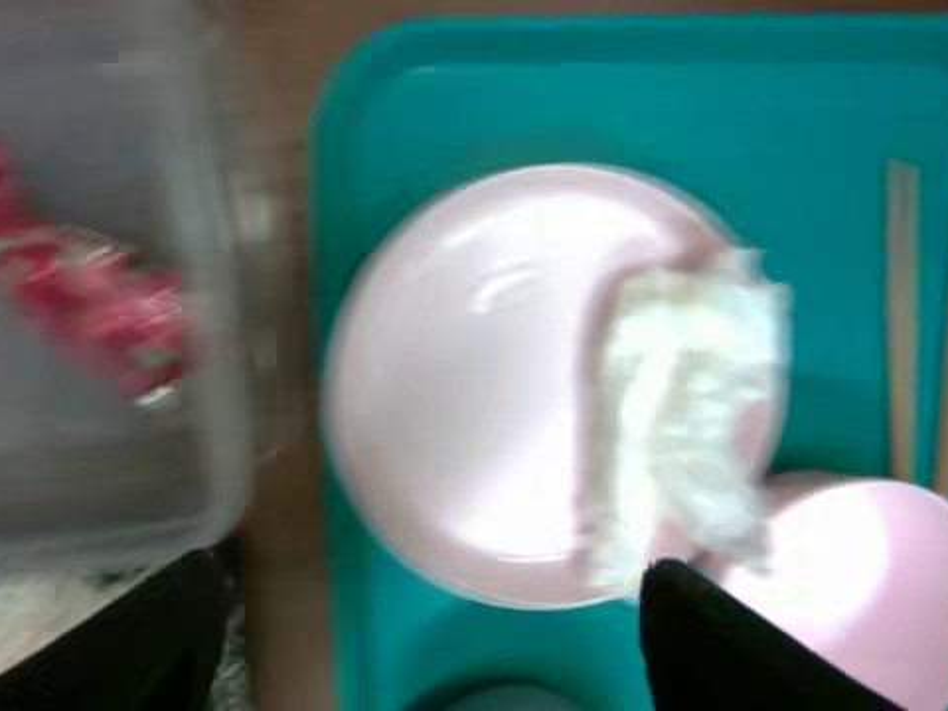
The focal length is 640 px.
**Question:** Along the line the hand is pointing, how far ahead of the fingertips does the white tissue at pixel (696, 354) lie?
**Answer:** 15.3 centimeters

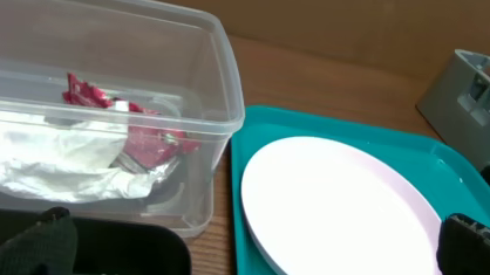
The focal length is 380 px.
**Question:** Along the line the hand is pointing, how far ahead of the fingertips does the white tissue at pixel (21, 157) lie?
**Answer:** 13.2 centimeters

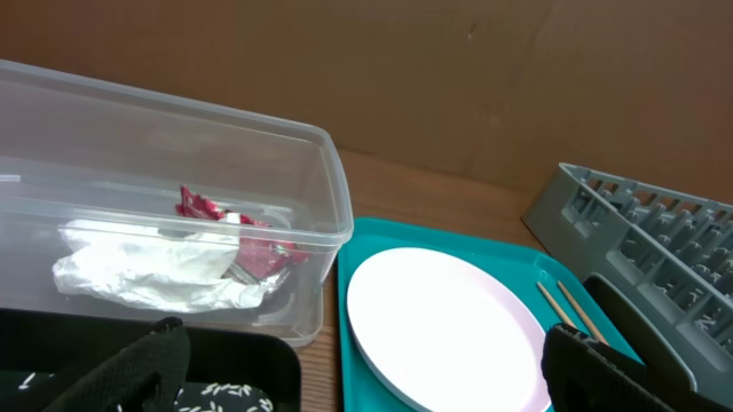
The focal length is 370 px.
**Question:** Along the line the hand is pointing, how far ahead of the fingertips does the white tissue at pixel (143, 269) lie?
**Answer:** 13.2 centimeters

